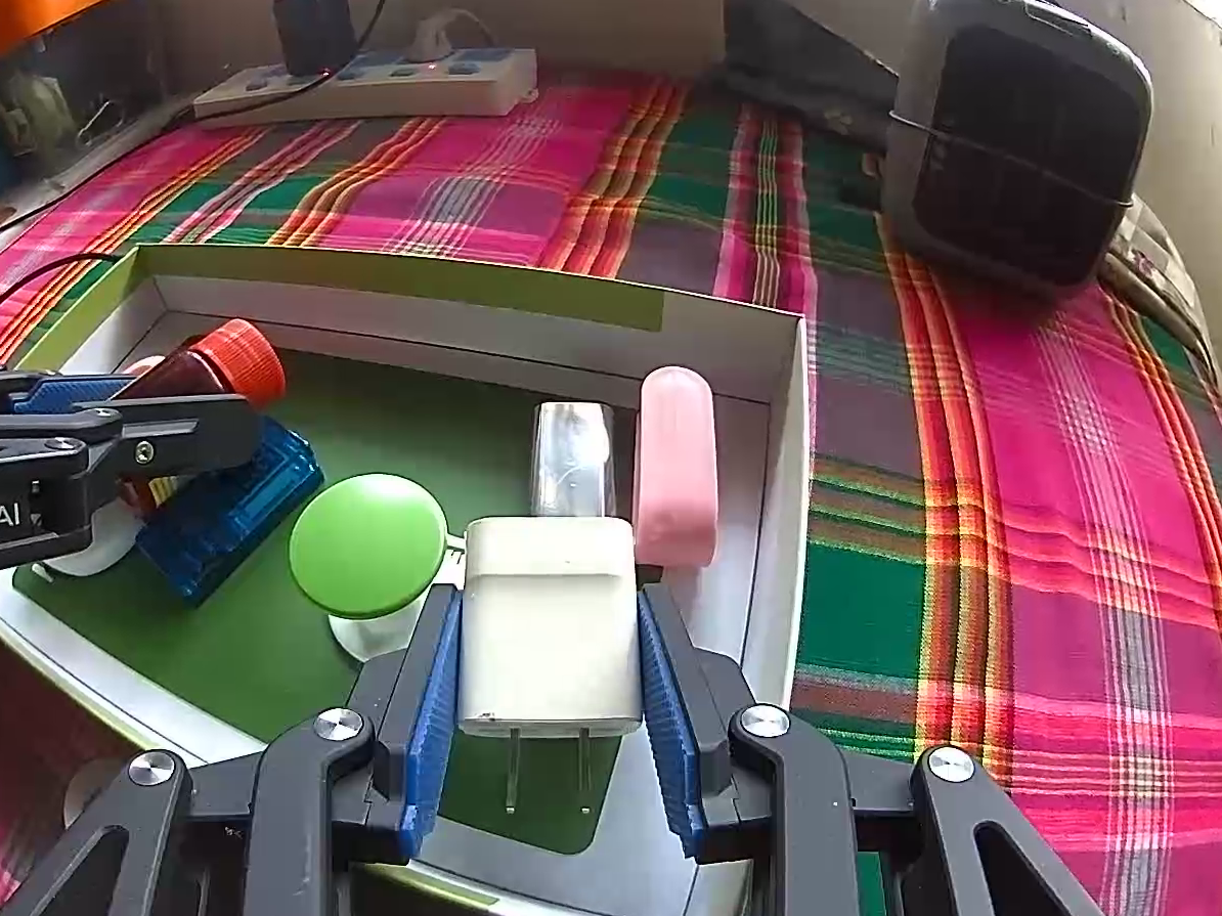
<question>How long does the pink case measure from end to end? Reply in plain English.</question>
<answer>I'd say 4.8 cm.</answer>
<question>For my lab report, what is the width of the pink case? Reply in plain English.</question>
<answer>It measures about 1.8 cm.</answer>
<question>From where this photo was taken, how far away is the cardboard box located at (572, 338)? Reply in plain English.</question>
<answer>It's 17.9 cm away.</answer>
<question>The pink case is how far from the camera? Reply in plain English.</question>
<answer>It's 13.5 cm away.</answer>
